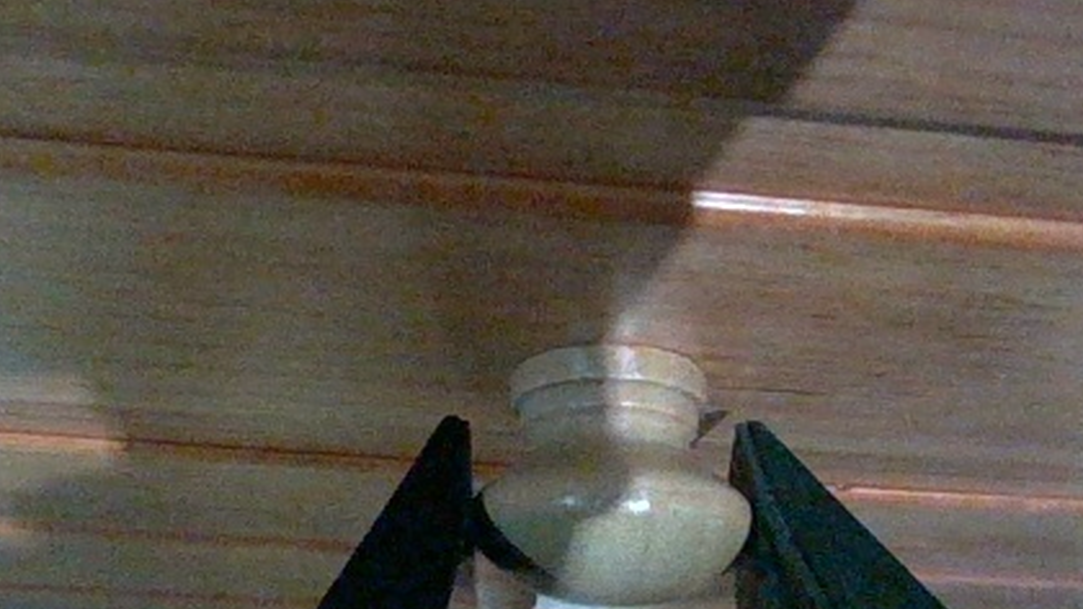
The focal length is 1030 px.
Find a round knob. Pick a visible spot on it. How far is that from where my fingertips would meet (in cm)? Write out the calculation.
Where the fingertips would meet: pixel (594, 464), depth ≈ 10.2 cm
Round knob: pixel (612, 509), depth ≈ 8.2 cm
Ahead = object depth − fingertip depth = 8.2 − 10.2 = -2.0 cm
Right of the fingertips ≈ 0.0 cm
Down from the fingertips ≈ 0.0 cm
Straight-line distance = √(ahead² + right² + down²) = √((-2.0)² + 0.0² + 0.0²) = 2.0 cm
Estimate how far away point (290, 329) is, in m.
0.092
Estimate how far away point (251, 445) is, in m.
0.127
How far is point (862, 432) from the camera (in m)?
0.115
